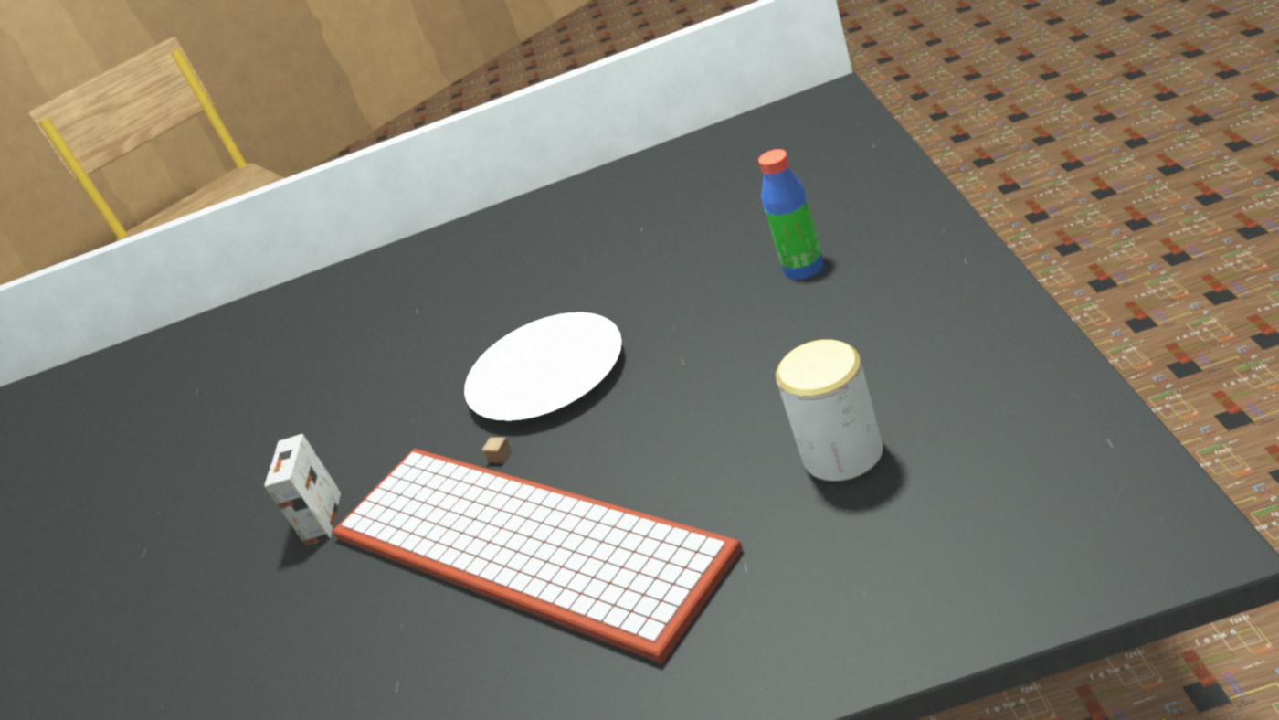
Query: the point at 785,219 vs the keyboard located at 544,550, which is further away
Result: The point at 785,219 is deeper.
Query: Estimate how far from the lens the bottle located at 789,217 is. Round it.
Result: Looks like 125 centimetres.
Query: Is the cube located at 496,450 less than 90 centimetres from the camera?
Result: No
